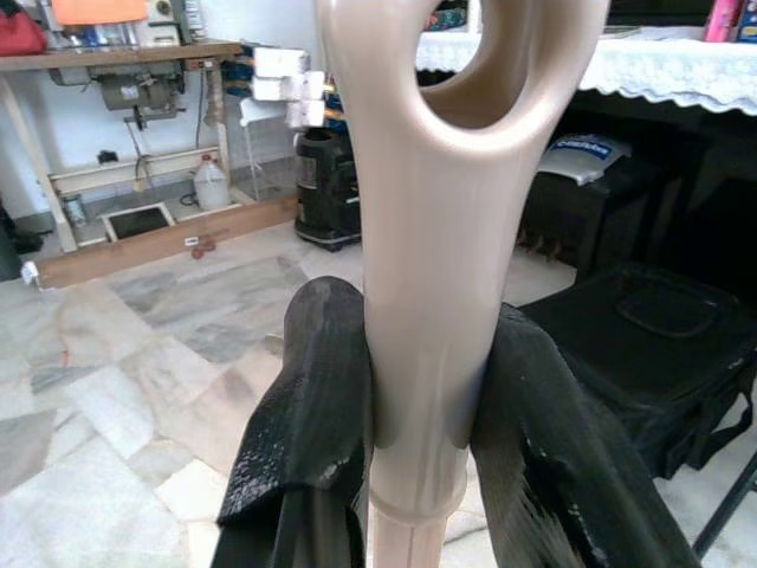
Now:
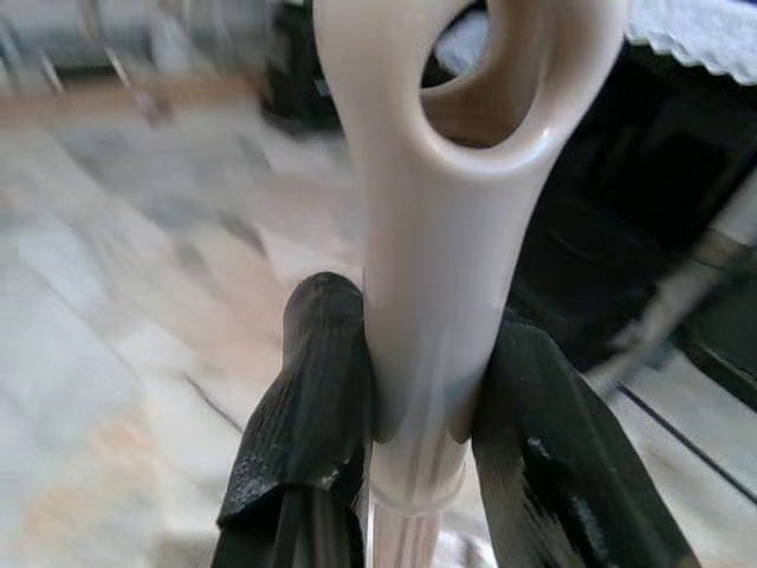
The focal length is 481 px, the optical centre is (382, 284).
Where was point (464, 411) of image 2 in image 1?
on the gripper
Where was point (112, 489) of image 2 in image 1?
out of view
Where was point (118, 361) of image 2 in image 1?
[163, 509]
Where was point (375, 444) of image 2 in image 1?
moved
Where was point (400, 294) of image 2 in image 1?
moved
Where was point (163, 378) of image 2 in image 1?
[209, 523]
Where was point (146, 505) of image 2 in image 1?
out of view
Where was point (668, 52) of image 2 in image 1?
[696, 104]
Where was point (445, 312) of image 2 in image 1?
moved
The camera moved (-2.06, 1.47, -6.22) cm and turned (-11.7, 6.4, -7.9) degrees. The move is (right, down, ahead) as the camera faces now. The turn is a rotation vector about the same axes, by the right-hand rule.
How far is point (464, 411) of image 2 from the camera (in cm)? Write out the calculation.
Same point in image 1: it moves with the camera, so can't triangulate
Depth ≈ 8.2 cm
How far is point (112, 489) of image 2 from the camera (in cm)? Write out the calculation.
Same point in image 1: out of view, so can't triangulate
Depth ≈ 81.0 cm
